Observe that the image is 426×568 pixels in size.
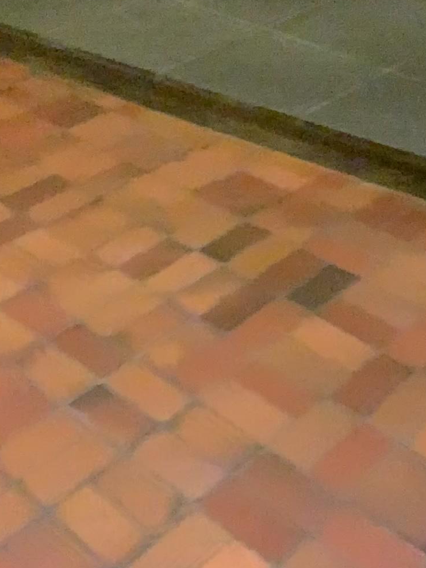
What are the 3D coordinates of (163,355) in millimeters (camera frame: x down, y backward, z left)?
(165, -2109, 114)

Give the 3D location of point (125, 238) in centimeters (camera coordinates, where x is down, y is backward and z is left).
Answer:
(-12, -250, 24)

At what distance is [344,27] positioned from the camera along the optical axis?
3301 mm

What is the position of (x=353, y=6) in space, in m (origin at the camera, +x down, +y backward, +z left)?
(-1.06, -3.48, -0.54)

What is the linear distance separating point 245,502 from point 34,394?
55 cm

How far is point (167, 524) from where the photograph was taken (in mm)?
1725

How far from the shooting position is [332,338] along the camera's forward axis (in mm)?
2139

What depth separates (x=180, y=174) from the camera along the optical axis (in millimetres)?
2777

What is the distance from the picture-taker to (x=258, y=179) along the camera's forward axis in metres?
2.74

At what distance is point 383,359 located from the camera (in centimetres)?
207

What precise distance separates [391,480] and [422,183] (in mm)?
1109

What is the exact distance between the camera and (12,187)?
2.74 metres

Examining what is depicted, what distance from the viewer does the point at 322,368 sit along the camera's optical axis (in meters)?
2.06

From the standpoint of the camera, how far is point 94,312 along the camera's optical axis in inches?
88.2
